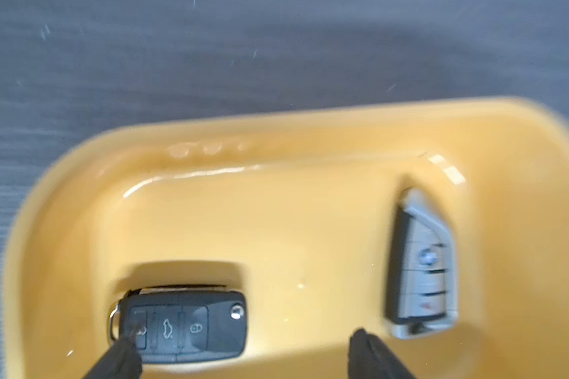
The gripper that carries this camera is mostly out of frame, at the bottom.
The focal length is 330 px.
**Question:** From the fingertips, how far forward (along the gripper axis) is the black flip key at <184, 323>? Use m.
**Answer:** 0.049

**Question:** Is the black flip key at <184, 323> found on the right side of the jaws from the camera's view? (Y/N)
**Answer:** N

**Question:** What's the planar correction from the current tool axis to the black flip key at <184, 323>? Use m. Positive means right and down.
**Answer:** (-0.027, 0.047)

